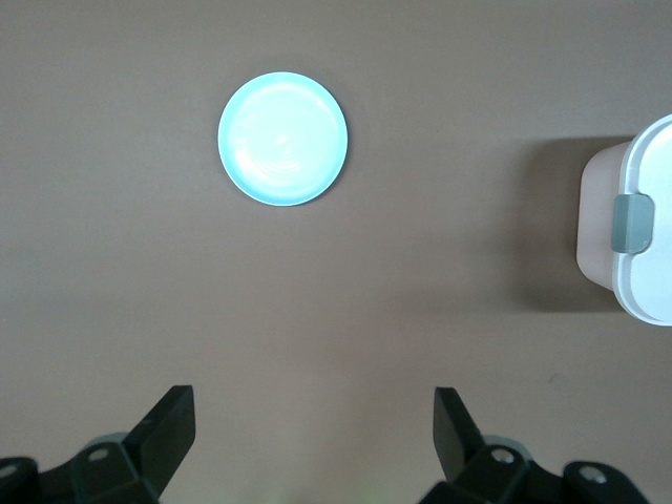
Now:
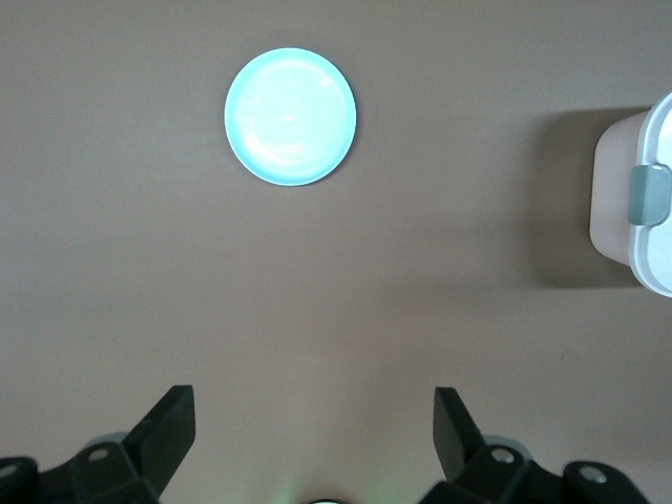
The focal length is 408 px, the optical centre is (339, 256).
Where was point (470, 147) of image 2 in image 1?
[460, 171]
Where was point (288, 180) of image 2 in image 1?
[279, 200]
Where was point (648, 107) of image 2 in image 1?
[631, 137]
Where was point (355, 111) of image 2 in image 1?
[346, 135]
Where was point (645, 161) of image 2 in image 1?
[627, 190]
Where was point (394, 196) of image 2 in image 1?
[384, 218]
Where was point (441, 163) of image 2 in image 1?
[431, 186]
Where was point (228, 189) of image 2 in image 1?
[220, 208]
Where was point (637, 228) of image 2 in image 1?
[620, 255]
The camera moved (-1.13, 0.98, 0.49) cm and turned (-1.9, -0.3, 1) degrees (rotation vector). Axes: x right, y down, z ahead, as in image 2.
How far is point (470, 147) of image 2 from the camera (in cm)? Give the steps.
Match in image 1: (460, 171)
Lens distortion: small
Corrected for the turn = (460, 171) rotated by (1.9, 0.3, -1) degrees = (462, 154)
Shift in x = 462 - 470 = -8 px, too small to triangulate
Depth ~ 58.0 cm
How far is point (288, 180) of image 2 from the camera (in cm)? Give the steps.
Match in image 1: (279, 200)
Lens distortion: small
Corrected for the turn = (279, 200) rotated by (1.9, 0.3, -1) degrees = (280, 187)
Shift in x = 280 - 288 = -8 px, too small to triangulate
Depth ~ 58.8 cm
